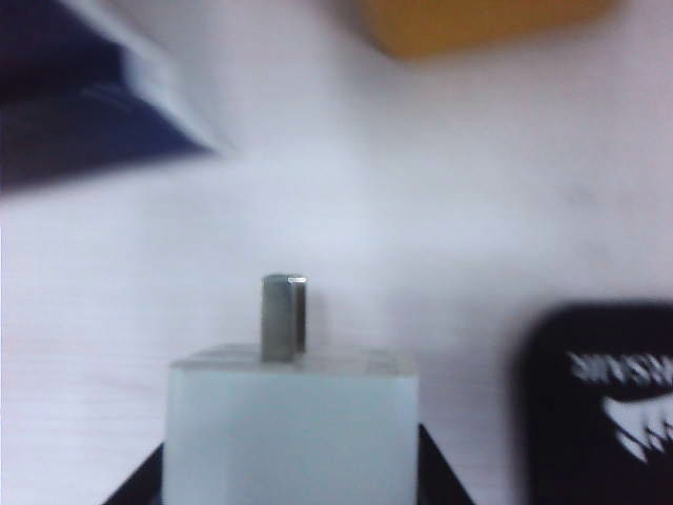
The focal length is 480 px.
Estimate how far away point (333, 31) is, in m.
0.12
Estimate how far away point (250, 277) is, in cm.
12.9
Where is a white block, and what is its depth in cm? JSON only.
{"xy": [317, 430], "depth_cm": 8.4}
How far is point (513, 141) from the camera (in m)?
0.11
